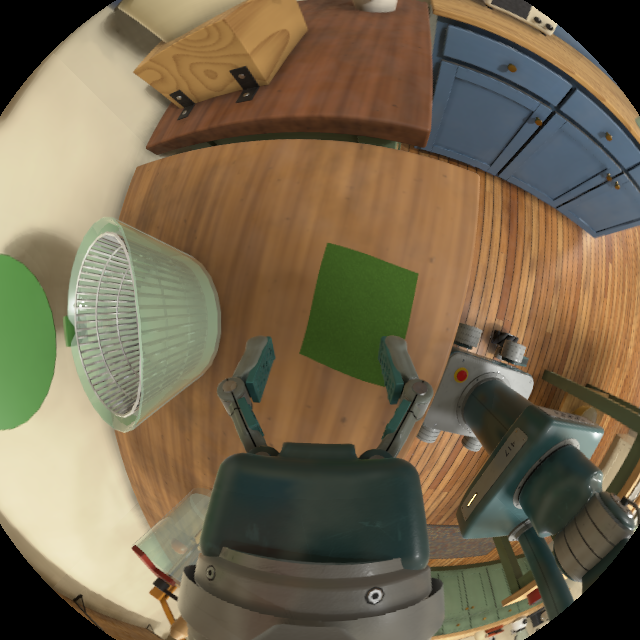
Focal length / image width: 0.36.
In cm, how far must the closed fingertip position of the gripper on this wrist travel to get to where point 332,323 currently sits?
9.3

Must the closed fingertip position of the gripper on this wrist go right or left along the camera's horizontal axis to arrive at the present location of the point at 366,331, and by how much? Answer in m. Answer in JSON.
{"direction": "right", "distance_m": 0.039}

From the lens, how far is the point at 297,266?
0.705 ft

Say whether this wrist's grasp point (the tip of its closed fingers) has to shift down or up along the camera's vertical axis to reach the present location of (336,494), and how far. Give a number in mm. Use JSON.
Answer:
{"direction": "down", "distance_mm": 24}

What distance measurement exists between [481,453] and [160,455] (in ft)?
5.028

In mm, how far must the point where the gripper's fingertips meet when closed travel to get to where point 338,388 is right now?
109

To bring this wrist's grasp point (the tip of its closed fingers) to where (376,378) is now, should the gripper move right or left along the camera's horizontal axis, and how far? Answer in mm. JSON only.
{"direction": "right", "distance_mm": 50}

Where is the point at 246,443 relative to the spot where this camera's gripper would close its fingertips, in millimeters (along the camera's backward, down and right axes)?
(47, 27, -30)

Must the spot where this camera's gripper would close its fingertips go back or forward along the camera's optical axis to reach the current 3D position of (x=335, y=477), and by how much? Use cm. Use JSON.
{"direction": "back", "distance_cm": 7.2}

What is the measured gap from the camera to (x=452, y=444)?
3.305 ft

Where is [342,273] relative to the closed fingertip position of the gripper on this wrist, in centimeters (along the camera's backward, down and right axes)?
(-8.6, -6.0, 1.7)

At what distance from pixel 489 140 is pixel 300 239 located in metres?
1.073

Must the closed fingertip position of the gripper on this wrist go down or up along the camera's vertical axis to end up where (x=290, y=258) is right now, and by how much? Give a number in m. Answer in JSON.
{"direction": "up", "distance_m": 0.077}

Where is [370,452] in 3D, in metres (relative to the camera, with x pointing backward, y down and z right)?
(-0.064, 0.042, 0.016)

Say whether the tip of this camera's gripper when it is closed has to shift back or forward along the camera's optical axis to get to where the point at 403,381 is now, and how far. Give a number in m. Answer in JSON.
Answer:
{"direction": "back", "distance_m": 0.025}

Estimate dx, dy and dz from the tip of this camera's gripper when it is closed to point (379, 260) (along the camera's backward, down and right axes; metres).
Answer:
(-0.078, -0.071, 0.051)

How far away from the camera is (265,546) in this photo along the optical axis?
3.1cm

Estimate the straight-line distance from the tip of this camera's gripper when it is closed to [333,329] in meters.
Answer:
0.093

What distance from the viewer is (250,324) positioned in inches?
9.08

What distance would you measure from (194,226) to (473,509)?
634 millimetres
